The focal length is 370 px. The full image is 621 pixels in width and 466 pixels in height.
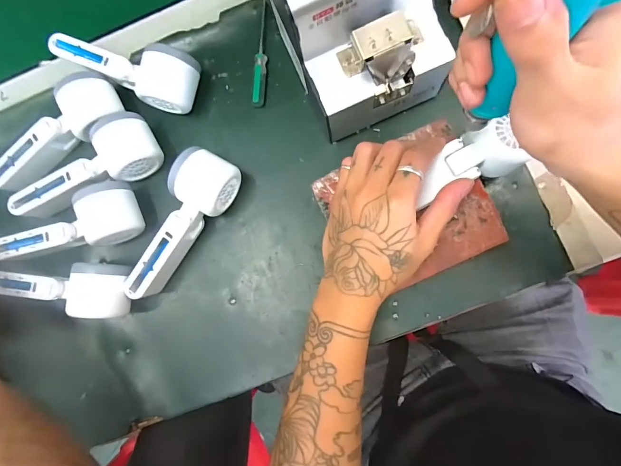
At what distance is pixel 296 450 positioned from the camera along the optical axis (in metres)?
0.31

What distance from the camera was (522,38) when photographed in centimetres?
15.6

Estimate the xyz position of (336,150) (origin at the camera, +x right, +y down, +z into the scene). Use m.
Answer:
(0.028, -0.090, 0.400)

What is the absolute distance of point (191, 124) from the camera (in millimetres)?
425

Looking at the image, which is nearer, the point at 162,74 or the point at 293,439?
the point at 293,439

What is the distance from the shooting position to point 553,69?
165 millimetres

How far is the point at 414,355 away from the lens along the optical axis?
544mm

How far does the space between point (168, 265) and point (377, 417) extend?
13.29 inches

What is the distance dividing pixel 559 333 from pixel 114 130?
60.1 centimetres

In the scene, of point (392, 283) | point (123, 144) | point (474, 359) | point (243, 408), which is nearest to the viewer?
point (392, 283)

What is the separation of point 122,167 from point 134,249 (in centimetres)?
10.0

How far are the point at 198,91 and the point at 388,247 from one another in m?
0.29

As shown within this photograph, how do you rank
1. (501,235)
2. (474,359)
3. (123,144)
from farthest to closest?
(474,359), (123,144), (501,235)

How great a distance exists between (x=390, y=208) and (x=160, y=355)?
30.5 centimetres

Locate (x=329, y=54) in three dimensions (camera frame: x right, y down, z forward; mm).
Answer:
(17, -158, 325)

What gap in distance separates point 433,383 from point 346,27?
0.43m

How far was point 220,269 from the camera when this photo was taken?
0.41 metres

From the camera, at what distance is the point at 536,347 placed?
0.49m

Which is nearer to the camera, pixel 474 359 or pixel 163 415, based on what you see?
pixel 163 415

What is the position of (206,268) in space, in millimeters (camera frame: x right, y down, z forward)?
(-117, 40, 413)

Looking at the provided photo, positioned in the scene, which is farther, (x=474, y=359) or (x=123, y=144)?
(x=474, y=359)

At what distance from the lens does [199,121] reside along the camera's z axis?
1.395 ft

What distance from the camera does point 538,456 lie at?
1.018 feet
